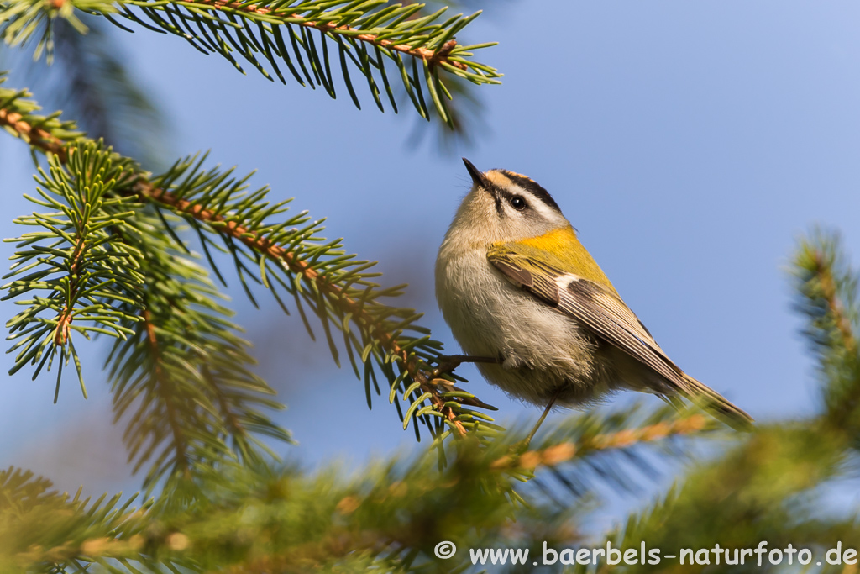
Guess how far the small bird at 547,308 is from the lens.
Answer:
approximately 6.5 in
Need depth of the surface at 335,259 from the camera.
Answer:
approximately 4.9 in
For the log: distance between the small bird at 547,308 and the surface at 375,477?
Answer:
approximately 3.6 in
